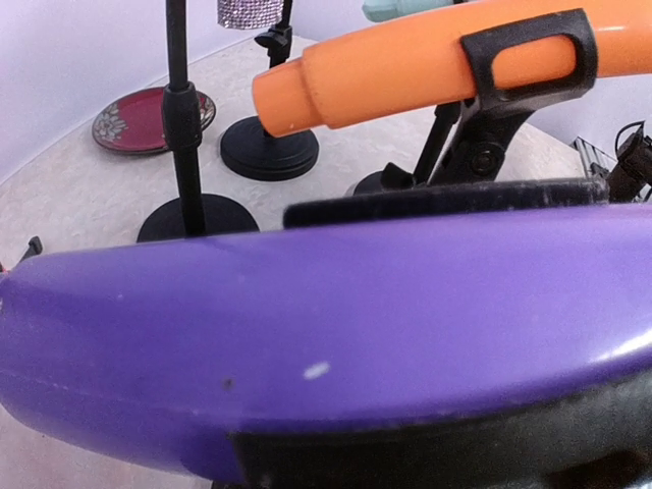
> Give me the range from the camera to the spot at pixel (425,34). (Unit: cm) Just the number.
9.0
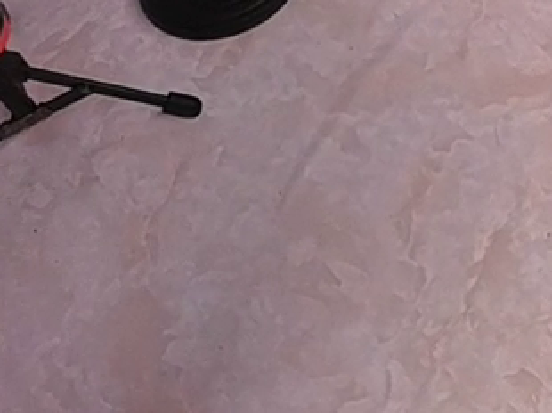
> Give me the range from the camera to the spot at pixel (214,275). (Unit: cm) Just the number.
32.9
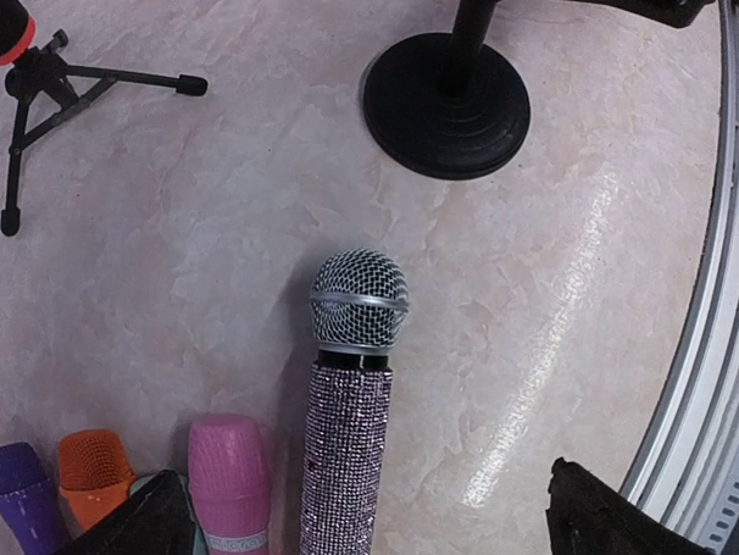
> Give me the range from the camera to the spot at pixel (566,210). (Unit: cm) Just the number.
25.4
